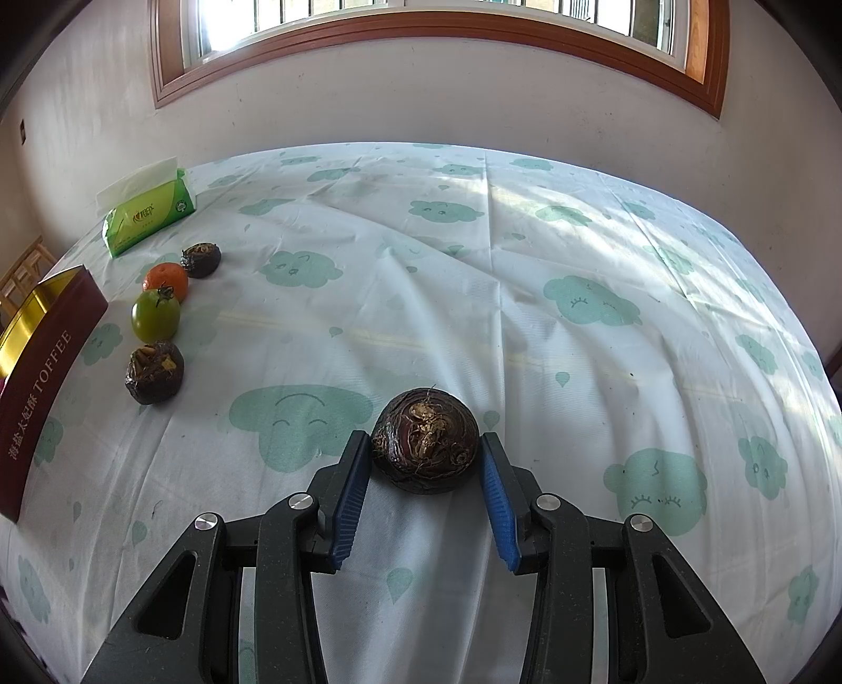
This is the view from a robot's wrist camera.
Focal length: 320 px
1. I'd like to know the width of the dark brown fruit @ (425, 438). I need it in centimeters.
3.8 centimeters
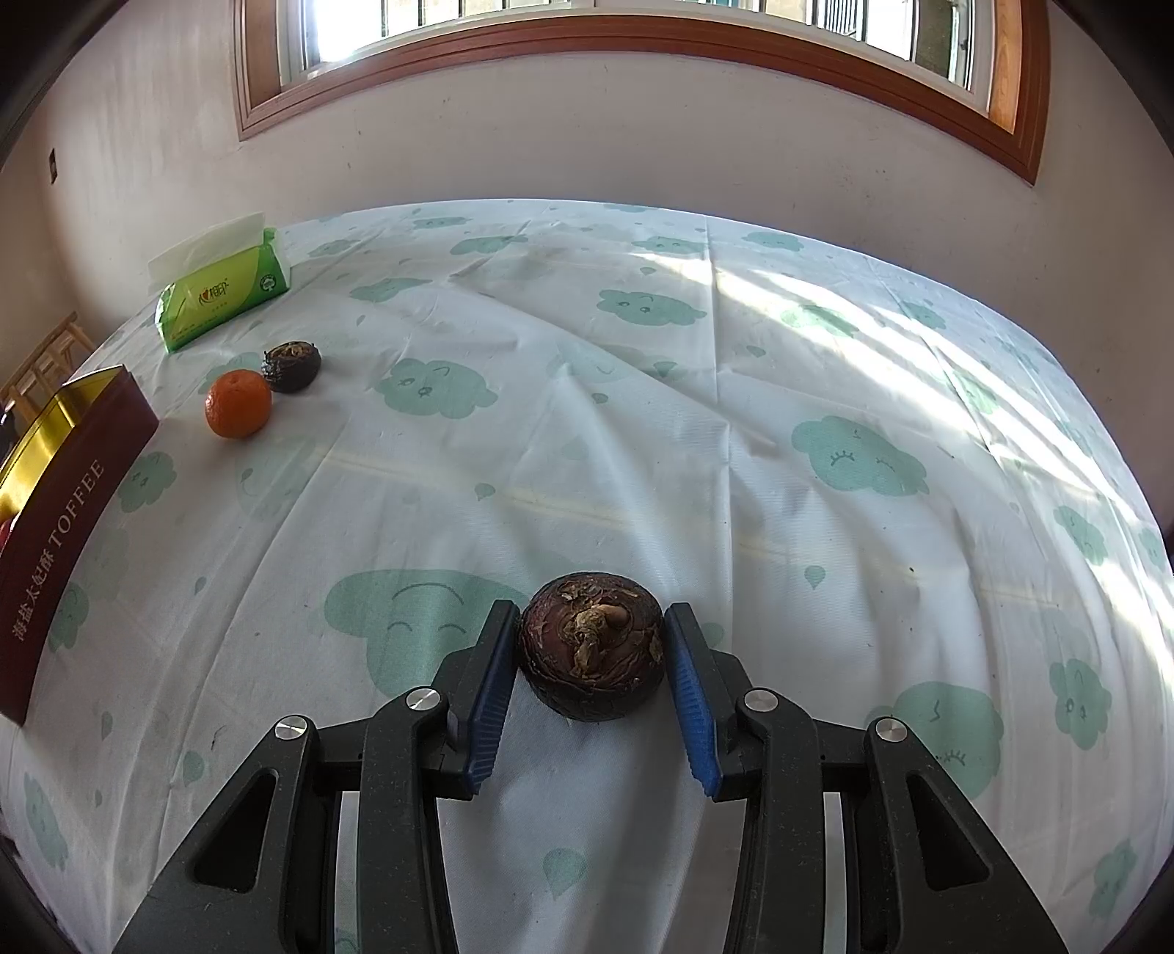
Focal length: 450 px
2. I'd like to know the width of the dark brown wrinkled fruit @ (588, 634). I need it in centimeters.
3.5 centimeters
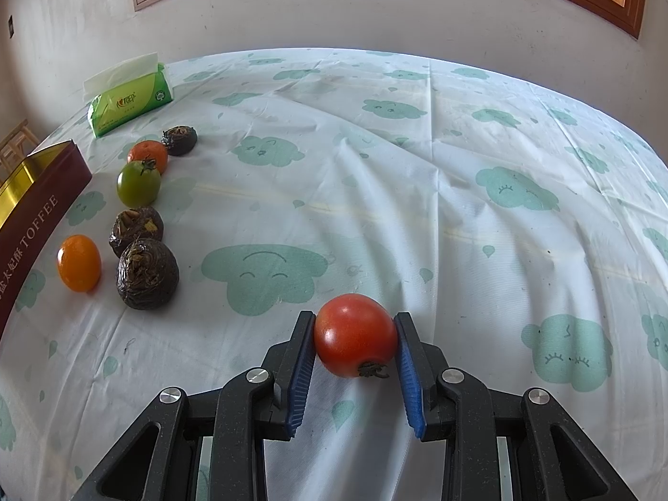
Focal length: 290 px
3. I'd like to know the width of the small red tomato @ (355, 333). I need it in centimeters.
3.1 centimeters
